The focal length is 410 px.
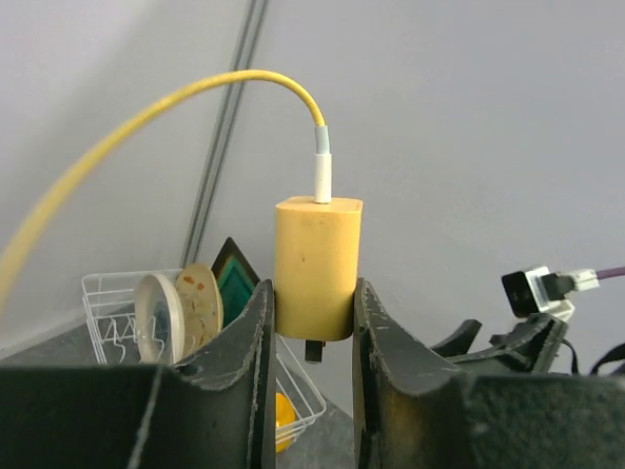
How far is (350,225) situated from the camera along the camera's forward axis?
12.5 cm

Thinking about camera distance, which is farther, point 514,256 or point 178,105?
point 178,105

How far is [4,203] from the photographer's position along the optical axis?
1.953ft

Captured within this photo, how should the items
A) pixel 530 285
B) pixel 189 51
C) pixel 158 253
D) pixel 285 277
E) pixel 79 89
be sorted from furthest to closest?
pixel 158 253 > pixel 189 51 > pixel 79 89 > pixel 530 285 > pixel 285 277

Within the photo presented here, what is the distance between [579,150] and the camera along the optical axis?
1.876ft

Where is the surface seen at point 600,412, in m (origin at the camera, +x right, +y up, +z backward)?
(0.022, -0.014, -0.031)

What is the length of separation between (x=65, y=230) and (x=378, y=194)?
1.777 ft

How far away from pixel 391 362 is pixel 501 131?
0.633 metres

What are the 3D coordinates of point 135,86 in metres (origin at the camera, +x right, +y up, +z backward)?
(-0.286, 0.239, -0.674)

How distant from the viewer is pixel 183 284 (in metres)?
0.799

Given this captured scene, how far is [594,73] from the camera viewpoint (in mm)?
544

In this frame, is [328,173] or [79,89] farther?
[79,89]

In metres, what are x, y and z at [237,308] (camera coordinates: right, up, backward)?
(-0.139, -0.137, -0.770)

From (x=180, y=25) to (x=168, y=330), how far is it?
0.501m

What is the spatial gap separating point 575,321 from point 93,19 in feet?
2.762

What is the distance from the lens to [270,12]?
0.780 meters

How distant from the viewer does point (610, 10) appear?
0.523 metres

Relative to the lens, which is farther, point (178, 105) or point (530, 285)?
point (178, 105)

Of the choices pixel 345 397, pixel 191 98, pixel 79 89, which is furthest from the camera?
pixel 345 397

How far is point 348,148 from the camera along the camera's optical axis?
755mm

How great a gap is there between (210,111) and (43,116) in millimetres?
322

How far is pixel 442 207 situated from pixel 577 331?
291 mm

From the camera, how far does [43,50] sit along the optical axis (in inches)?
21.17
